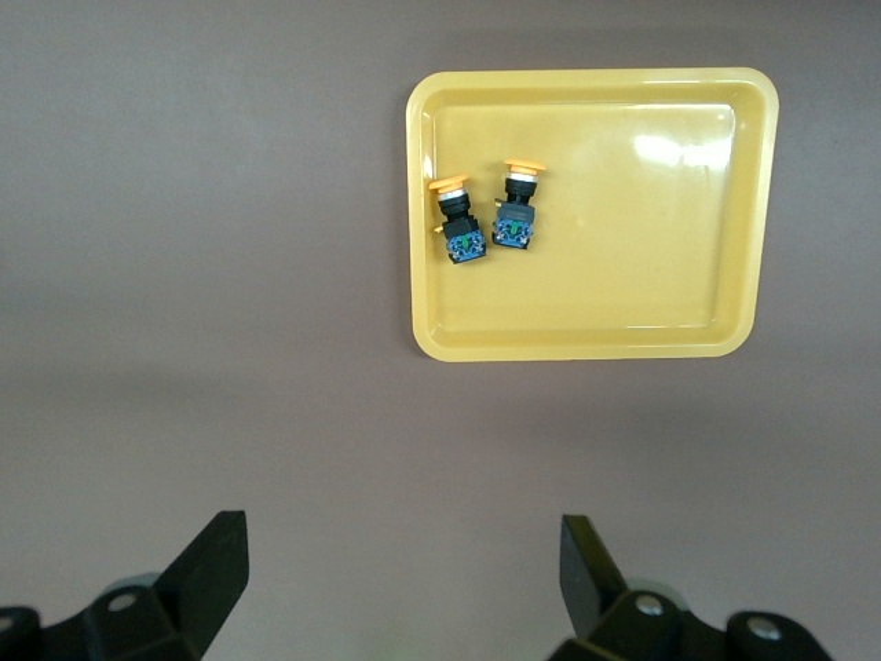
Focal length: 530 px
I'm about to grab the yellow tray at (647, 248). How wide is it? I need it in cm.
My estimate is 33.4 centimeters.
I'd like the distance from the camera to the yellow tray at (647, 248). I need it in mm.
528 millimeters from the camera.
